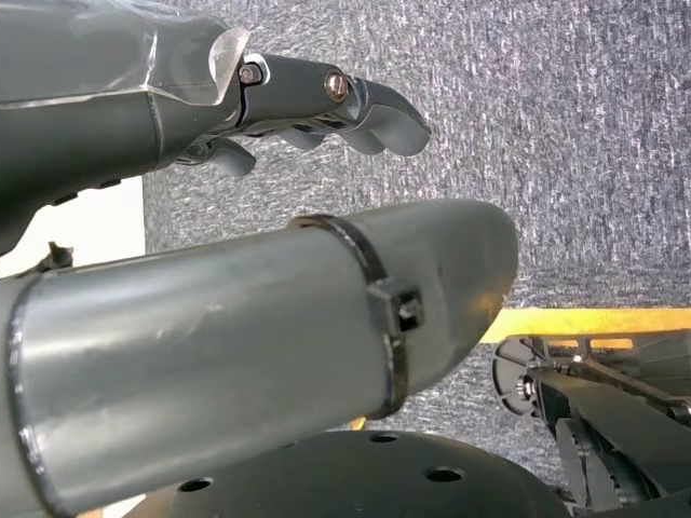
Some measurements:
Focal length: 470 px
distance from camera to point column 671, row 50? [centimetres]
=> 52.0
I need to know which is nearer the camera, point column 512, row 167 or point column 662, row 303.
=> point column 662, row 303
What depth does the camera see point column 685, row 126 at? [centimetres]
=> 51.3
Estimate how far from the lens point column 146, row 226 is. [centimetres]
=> 113.8
